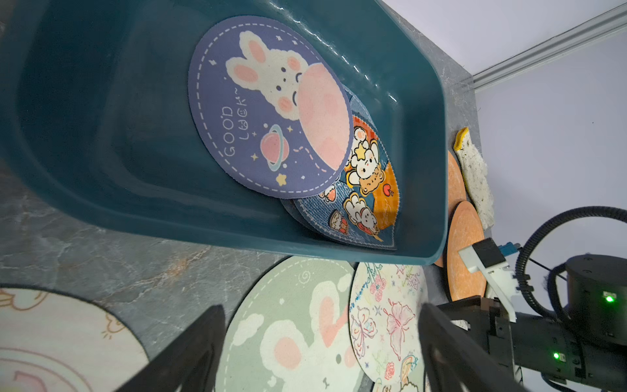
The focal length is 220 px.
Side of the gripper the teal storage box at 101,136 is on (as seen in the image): left
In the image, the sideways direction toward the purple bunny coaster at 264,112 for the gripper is left.
